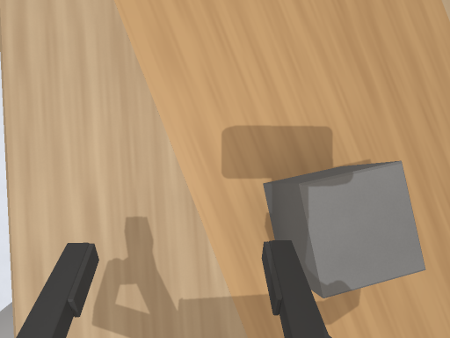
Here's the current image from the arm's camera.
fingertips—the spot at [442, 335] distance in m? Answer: 0.191 m
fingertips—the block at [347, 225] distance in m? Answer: 0.075 m
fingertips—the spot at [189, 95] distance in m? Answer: 0.096 m
